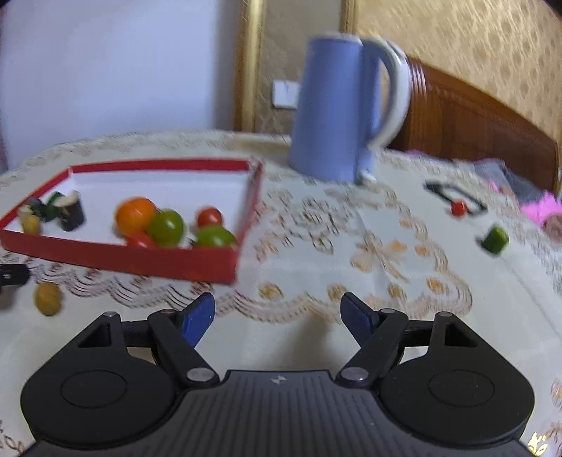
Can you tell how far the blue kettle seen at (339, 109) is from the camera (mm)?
337
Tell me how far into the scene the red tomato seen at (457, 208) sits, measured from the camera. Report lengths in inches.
12.7
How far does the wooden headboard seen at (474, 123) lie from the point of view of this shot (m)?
0.902
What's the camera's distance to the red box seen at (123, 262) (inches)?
7.2
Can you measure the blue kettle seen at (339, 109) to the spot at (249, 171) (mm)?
156
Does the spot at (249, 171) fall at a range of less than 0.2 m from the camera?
No.
